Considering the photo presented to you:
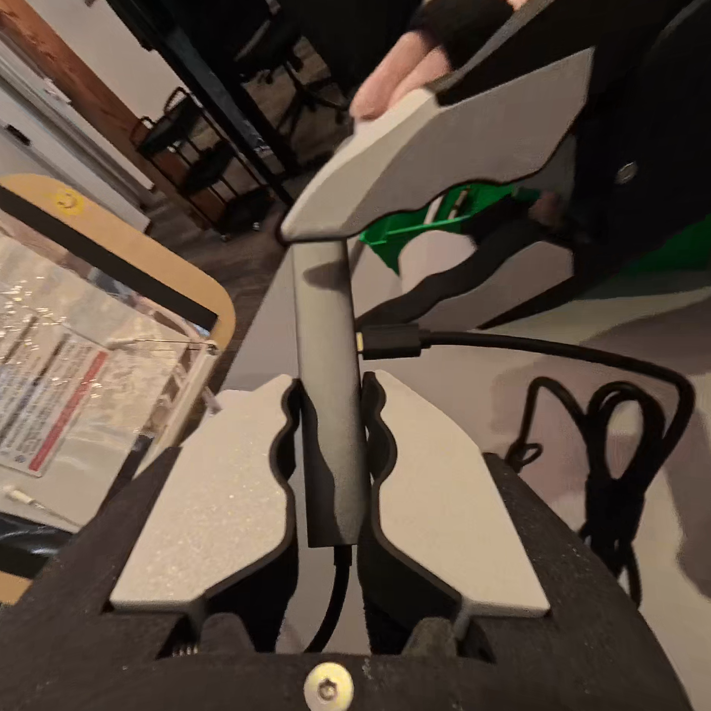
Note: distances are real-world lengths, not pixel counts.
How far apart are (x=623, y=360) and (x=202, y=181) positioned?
257.7 centimetres

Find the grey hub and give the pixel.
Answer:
[327,382]

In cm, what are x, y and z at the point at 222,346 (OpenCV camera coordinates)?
(-14.6, -0.7, 43.7)

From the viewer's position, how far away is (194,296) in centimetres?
42.9

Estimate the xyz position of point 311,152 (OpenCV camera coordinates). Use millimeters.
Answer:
(-290, -1260, 2758)

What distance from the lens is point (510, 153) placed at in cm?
12.9

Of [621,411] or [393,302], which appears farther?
[621,411]

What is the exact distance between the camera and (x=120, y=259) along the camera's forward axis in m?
0.40

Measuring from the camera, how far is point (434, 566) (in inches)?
2.55

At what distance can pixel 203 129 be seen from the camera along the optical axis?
4.90 m

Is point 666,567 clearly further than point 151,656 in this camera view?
Yes

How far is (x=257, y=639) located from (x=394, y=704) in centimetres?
34.8

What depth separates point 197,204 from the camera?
2.80 m

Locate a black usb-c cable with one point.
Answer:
(531, 340)

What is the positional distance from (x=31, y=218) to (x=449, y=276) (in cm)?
38.4

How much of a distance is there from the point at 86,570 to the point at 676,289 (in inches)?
16.62

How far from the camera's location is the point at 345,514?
12.0 cm

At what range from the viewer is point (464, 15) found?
13.0cm

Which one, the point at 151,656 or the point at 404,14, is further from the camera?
the point at 404,14
